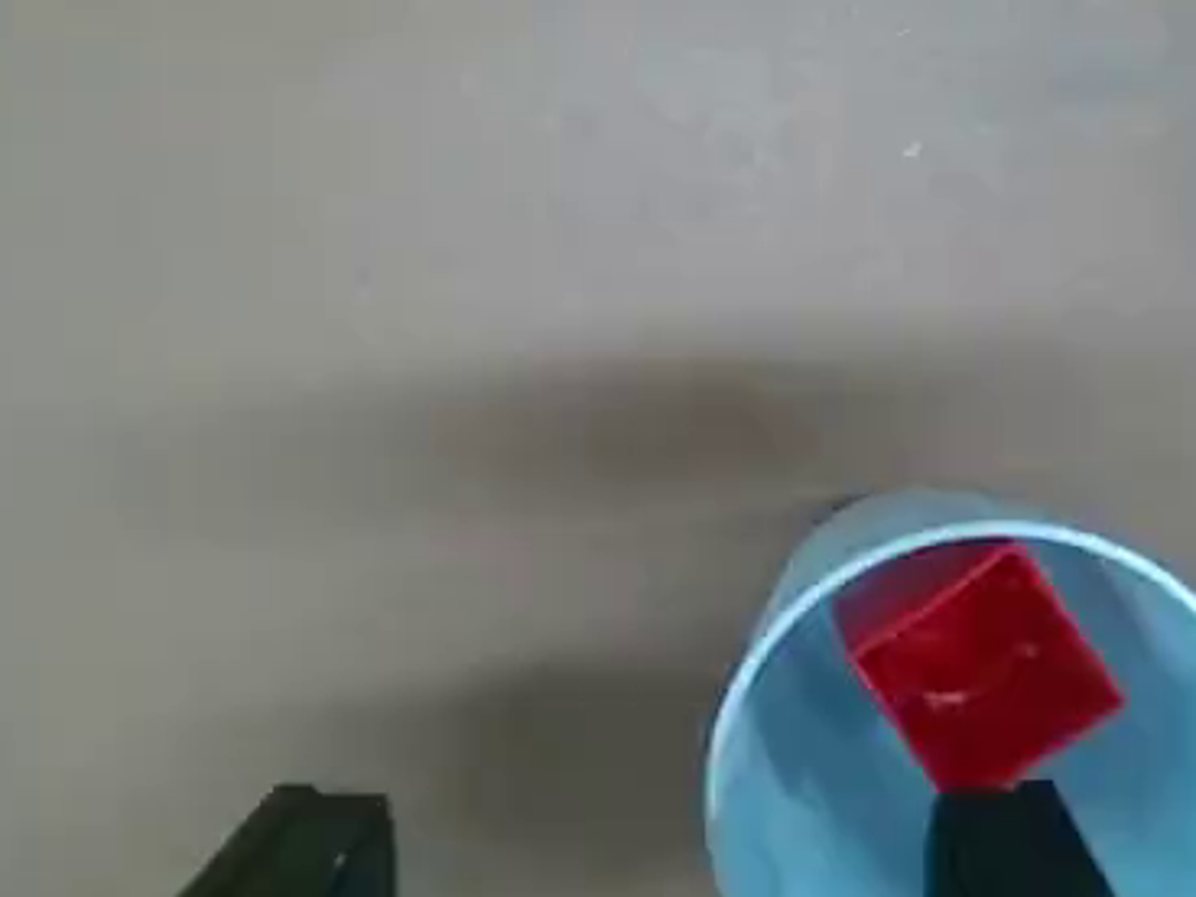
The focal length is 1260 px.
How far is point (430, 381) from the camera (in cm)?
24.0
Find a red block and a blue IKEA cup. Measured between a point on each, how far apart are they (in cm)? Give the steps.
Red block: at (986, 661), depth ≈ 19.3 cm
Blue IKEA cup: at (1158, 762), depth ≈ 19.1 cm
Offset across the image ≈ 3.0 cm
Depth offset = 19.3 - 19.1 = 0.2 cm
Distance = √(offset across the image² + depth offset²) = √(3.0² + 0.2²) = 3.0 cm
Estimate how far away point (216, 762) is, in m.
0.25
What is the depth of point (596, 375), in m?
0.24
